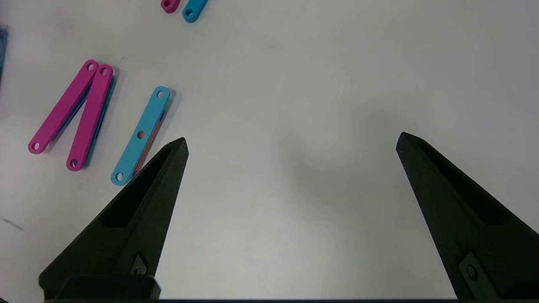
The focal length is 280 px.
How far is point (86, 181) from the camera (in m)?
0.311
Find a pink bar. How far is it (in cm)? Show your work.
Pixel: (66, 104)
Edges: (32, 153), (96, 61)
Span in the image = √((96 - 32)² + (153 - 61)²) = 112 px
Actual span ≈ 12.9 cm
Distance from the camera = focal length · actual span / span in the image = 280 · 12.9 / 112 = 32.2 cm
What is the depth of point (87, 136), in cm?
30.8
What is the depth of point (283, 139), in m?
0.288
